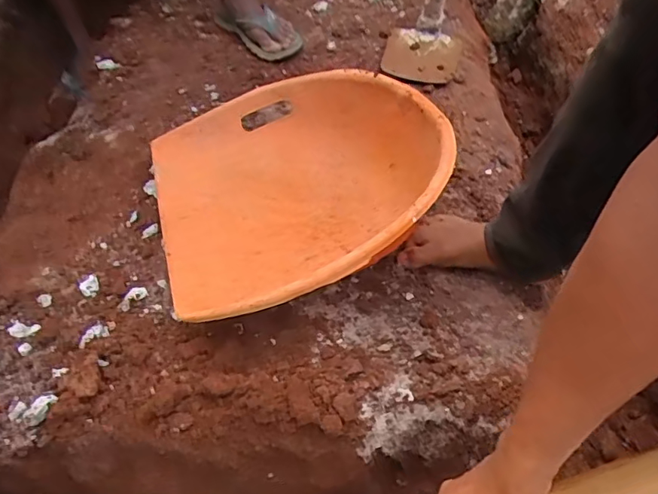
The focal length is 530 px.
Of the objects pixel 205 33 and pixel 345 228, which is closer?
pixel 345 228

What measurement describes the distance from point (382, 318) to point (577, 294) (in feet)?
1.20

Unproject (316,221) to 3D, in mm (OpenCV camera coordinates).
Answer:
(-18, -37, 774)

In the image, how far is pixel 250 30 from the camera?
121.8 cm

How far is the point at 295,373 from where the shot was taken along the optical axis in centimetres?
61.2

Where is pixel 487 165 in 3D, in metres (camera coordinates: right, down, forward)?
(0.278, -0.143, 0.928)

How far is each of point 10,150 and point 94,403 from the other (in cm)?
97.6

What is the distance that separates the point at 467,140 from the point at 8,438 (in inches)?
32.71

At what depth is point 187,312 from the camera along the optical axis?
60.7 centimetres

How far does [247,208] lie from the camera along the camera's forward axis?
778mm

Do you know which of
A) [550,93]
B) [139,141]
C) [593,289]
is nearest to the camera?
[593,289]

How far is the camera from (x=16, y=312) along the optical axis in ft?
2.34

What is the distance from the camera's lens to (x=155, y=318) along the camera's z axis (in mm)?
700

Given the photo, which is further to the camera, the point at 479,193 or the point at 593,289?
the point at 479,193

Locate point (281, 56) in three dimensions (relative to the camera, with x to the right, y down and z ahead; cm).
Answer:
(-10.4, -42.0, 116.9)

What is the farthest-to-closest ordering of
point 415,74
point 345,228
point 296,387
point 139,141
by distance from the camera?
point 415,74 → point 139,141 → point 345,228 → point 296,387

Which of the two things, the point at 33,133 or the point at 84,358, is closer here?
the point at 84,358

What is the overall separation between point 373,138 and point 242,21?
0.58m

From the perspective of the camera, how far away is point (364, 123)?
0.86 m

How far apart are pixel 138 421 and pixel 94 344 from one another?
13.2 centimetres

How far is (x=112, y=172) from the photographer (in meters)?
0.93

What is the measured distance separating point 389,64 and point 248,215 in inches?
20.36

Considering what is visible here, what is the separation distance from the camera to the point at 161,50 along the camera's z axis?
1.29 meters
